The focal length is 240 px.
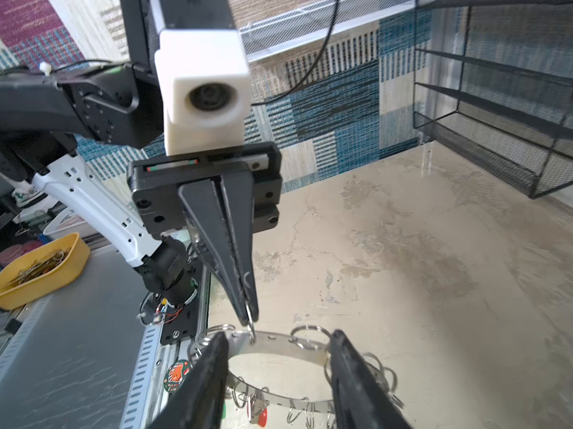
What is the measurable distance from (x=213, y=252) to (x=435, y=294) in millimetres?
413

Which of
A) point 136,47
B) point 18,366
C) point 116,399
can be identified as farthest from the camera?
point 18,366

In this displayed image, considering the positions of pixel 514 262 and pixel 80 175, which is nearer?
pixel 80 175

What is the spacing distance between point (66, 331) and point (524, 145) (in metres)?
1.08

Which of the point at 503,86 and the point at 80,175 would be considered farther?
the point at 503,86

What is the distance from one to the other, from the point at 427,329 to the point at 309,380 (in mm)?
193

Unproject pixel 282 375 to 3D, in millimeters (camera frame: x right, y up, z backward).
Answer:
(-7, -236, -381)

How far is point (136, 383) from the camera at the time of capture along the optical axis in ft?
1.40

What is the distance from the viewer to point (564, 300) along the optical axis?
1.186 feet

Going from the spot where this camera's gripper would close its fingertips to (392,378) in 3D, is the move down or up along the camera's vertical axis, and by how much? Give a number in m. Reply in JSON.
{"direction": "down", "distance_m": 0.165}

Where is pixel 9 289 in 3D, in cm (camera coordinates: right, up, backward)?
(-78.1, -19.8, -65.8)

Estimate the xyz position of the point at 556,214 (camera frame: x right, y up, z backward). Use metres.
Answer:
(0.499, 0.000, -0.463)

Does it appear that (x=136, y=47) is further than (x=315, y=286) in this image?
No

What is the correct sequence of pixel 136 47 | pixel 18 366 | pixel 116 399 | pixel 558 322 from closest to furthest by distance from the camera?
1. pixel 136 47
2. pixel 558 322
3. pixel 116 399
4. pixel 18 366

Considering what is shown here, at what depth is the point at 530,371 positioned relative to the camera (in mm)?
316

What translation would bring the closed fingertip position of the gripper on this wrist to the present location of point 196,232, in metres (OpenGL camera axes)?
(-0.054, 0.039, -0.059)

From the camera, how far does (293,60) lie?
601 millimetres

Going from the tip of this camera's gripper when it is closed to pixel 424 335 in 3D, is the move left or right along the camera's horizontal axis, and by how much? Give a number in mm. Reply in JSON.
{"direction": "right", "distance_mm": 212}

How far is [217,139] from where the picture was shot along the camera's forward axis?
157 mm

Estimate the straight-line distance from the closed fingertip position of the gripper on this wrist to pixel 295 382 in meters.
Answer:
0.34

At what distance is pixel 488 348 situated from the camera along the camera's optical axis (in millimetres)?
342

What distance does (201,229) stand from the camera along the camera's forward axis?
0.450 feet

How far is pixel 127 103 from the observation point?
20.4cm

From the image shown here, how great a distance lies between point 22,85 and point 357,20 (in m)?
0.58

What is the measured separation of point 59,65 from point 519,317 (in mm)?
965

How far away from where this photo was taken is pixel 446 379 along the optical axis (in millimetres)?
330

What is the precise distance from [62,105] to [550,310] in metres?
0.64
